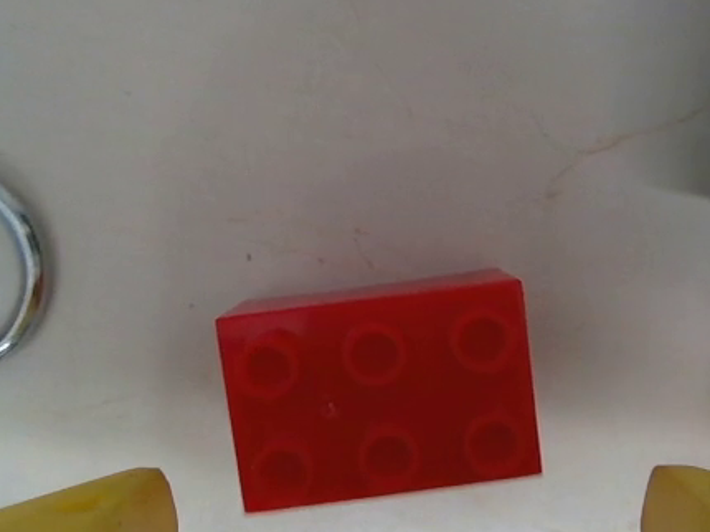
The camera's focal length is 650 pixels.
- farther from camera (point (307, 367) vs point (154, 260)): point (154, 260)
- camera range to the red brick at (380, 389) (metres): 0.099
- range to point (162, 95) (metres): 0.117
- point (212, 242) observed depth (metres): 0.119
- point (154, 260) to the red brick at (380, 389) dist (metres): 0.049
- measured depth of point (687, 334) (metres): 0.117
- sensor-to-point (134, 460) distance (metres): 0.123
